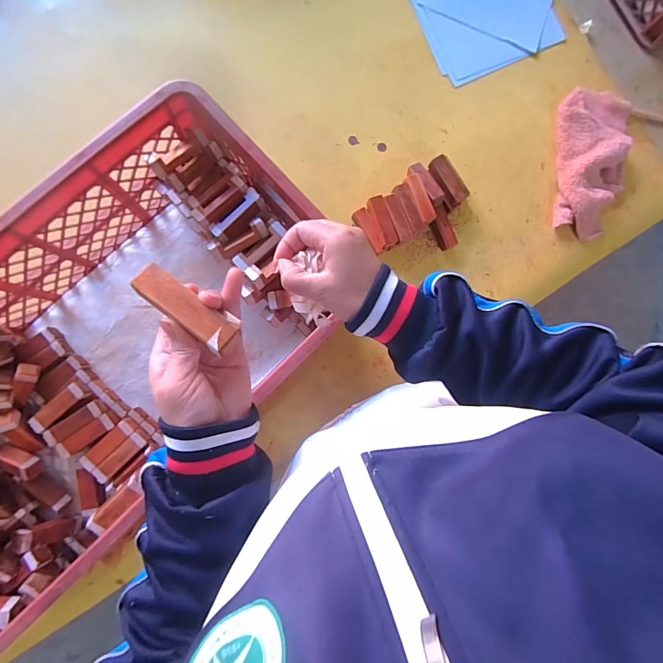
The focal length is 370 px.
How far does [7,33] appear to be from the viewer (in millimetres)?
574

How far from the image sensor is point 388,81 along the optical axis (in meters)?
0.63

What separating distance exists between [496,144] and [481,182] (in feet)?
0.24

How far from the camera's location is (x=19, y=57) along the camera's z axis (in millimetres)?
564

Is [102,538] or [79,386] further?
[79,386]

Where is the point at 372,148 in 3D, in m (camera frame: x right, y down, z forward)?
(0.068, -0.306, 0.620)

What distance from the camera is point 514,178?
636mm

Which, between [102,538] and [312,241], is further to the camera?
[102,538]

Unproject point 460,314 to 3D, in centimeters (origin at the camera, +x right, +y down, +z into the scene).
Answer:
(10.3, -1.4, 29.5)

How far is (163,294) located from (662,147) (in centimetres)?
90.9

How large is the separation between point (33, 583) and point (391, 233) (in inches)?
25.30

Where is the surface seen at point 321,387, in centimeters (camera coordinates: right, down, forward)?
(-1.6, 9.0, 59.5)

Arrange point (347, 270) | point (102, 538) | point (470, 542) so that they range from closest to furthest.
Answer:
1. point (470, 542)
2. point (347, 270)
3. point (102, 538)

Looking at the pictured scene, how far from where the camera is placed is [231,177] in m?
0.48

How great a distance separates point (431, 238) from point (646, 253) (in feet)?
4.30

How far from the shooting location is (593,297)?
1.31 metres

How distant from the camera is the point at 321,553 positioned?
20.6 centimetres

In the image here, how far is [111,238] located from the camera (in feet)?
1.76

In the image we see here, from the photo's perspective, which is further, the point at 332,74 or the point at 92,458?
the point at 332,74

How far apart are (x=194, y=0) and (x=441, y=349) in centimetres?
71.8

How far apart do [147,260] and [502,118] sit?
24.94 inches

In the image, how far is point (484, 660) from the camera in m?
0.15

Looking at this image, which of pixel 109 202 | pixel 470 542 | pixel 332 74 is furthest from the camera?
pixel 332 74
